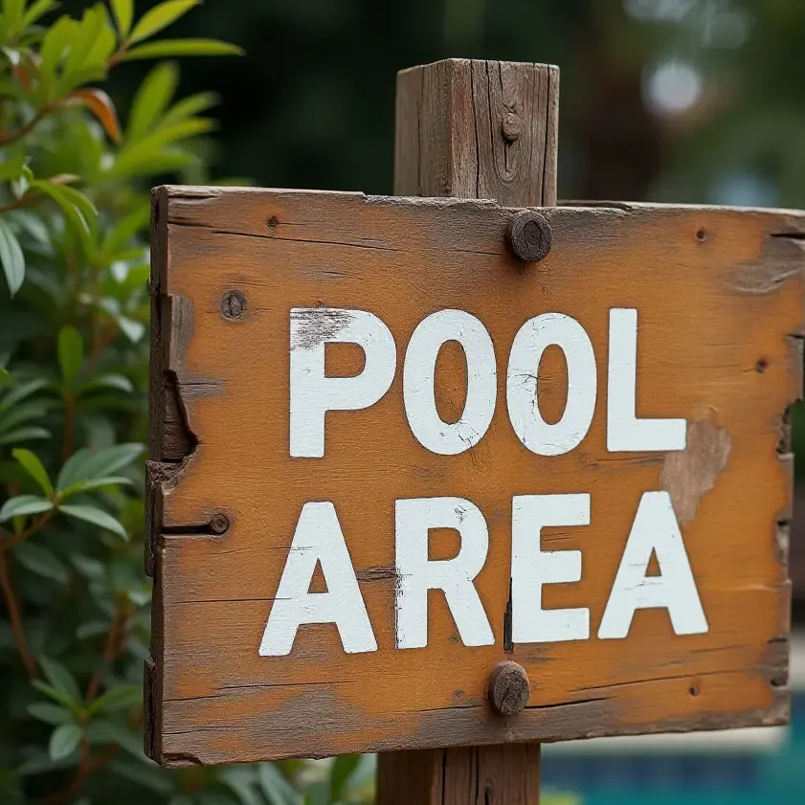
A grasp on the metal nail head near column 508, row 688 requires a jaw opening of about 0.1 feet.
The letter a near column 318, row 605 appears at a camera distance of 5.6 feet.
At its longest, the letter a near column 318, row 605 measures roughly 0.4 feet.
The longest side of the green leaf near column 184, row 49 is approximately 0.3 feet.
